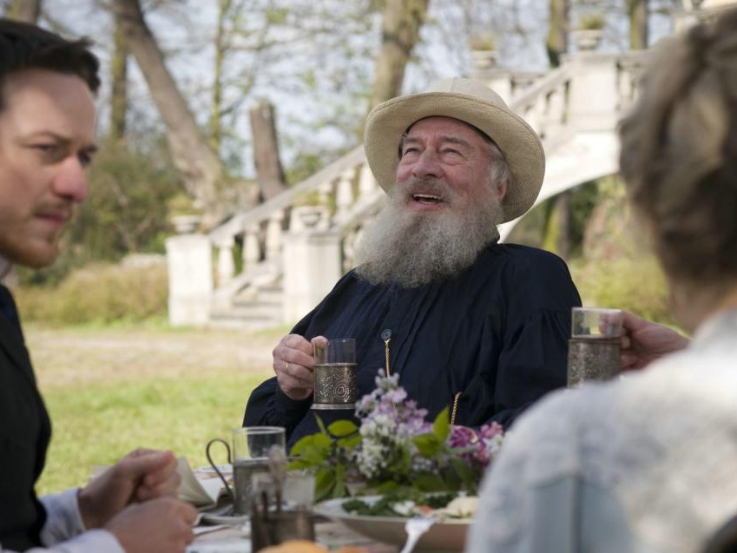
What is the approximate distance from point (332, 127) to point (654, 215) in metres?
28.3

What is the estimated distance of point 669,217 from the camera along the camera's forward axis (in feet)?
4.83

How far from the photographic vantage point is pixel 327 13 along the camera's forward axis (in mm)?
24429

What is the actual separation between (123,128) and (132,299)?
35.0ft

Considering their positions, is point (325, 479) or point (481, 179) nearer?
point (325, 479)

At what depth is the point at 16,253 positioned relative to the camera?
2102mm

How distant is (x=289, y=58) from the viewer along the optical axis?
27.6 metres

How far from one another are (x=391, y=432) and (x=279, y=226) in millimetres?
16643

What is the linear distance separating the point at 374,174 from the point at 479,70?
14.6 m

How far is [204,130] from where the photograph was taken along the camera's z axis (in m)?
30.2

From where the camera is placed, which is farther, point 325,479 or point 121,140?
point 121,140

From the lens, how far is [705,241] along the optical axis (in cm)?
145

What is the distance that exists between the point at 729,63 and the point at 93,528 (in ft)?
5.17

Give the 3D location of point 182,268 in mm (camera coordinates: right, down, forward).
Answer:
(-2874, -121, 18725)

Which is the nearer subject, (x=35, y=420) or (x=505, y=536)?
(x=505, y=536)

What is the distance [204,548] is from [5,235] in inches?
28.8

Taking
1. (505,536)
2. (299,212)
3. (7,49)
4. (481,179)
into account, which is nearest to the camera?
(505,536)

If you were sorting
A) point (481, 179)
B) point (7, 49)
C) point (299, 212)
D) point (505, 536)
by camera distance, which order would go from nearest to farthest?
point (505, 536)
point (7, 49)
point (481, 179)
point (299, 212)

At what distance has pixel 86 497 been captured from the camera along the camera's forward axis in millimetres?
2409

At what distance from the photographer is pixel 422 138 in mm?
4530

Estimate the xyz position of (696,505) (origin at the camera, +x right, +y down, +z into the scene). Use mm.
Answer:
(373, 260, 1370)

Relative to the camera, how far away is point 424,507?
92.6 inches

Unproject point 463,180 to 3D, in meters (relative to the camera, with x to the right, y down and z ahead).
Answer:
(0.35, -0.35, 4.45)
